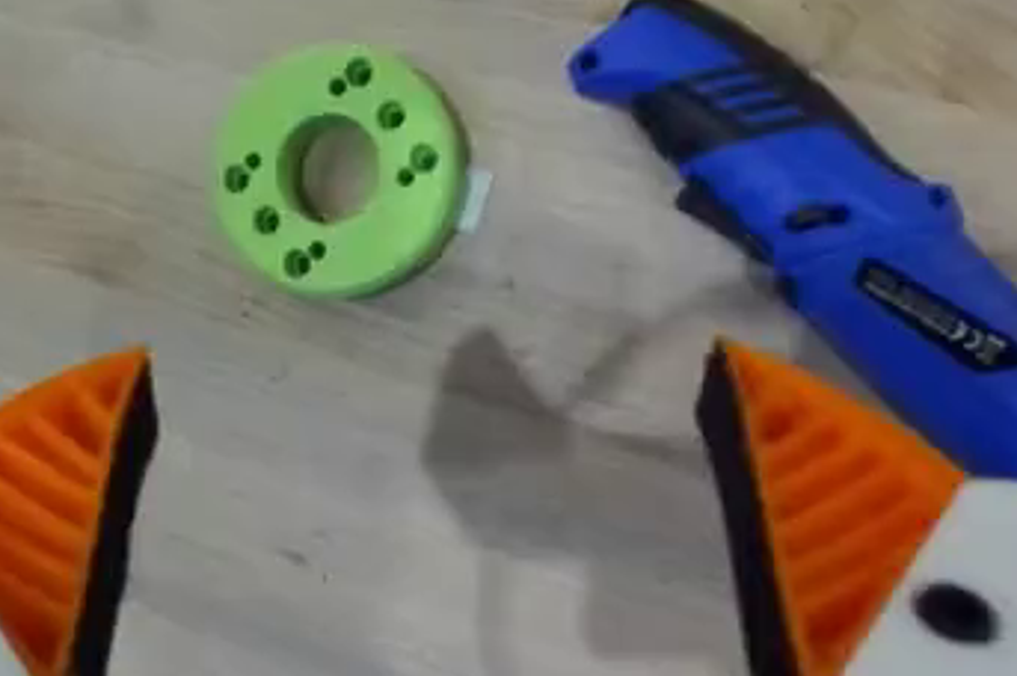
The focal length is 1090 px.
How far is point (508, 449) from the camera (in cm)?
38.0
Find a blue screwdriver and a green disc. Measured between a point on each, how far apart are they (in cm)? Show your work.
Blue screwdriver: pixel (1009, 395), depth ≈ 29.7 cm
Green disc: pixel (330, 84), depth ≈ 37.7 cm
Gap across the image ≈ 21.8 cm
Depth gap = 37.7 − 29.7 = 8.0 cm
Straight-line distance = √(gap across the image² + depth gap²) = √(21.8² + 8.0²) = 23.2 cm
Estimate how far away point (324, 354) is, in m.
0.397
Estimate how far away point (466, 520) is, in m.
0.383
